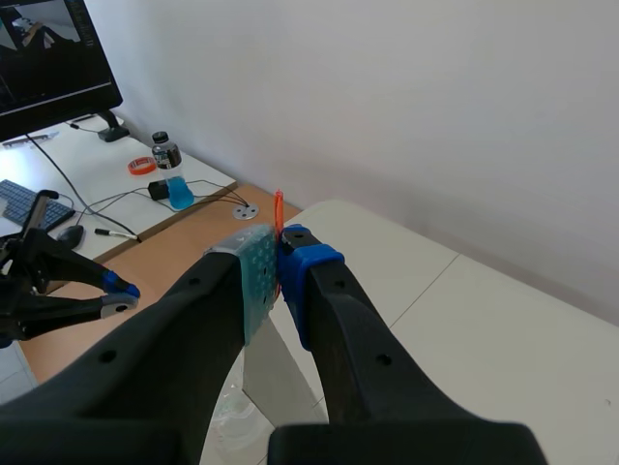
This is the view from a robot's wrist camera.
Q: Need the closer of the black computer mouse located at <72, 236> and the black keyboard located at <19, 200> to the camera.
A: black computer mouse
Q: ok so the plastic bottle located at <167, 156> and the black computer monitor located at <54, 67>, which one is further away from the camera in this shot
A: black computer monitor
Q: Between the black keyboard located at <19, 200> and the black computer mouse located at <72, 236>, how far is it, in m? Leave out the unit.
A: 0.348
